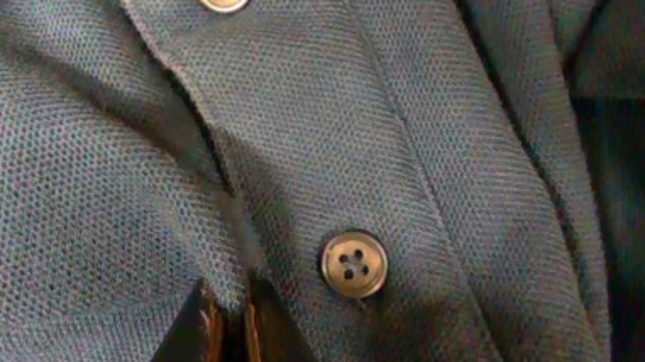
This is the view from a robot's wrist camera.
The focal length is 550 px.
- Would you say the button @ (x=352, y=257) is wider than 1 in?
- No
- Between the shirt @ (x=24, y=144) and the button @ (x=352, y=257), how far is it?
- Approx. 2.5 in
